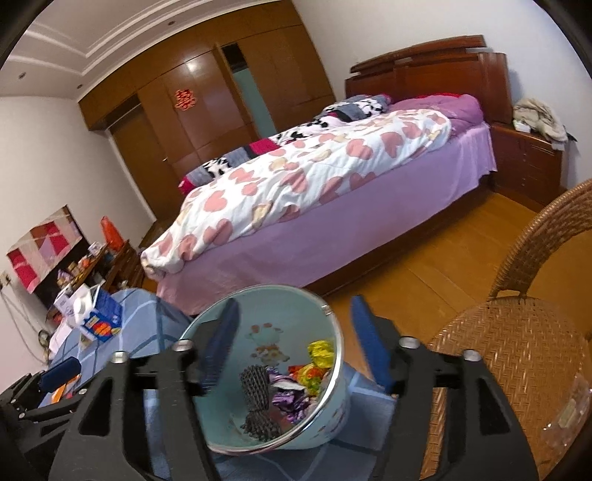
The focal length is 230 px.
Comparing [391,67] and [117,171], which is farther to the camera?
[117,171]

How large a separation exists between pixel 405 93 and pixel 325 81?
190.3 cm

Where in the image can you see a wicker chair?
(511, 355)

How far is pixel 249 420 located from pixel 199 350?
0.254m

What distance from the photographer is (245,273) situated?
82.3cm

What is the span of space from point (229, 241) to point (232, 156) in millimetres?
1052

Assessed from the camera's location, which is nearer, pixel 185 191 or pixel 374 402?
pixel 374 402

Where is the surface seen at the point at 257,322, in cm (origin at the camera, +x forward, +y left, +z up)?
(33.4, 5.5, -12.3)

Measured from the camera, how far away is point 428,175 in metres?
0.862

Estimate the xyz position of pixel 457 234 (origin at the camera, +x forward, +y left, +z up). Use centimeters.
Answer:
(97.6, -86.2, 4.4)

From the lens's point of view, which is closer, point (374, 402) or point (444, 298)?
point (374, 402)

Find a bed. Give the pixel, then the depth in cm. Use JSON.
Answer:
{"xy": [333, 222], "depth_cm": 82.6}

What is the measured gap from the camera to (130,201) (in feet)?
9.903

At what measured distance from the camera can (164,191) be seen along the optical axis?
136.21 inches

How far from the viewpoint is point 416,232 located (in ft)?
3.506

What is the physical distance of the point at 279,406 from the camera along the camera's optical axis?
0.244 m

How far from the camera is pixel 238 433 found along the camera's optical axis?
0.234 metres

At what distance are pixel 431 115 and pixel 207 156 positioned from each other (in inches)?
114.78

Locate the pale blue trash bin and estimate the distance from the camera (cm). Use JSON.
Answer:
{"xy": [339, 355], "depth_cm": 18.0}

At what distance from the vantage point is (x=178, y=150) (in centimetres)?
279.8
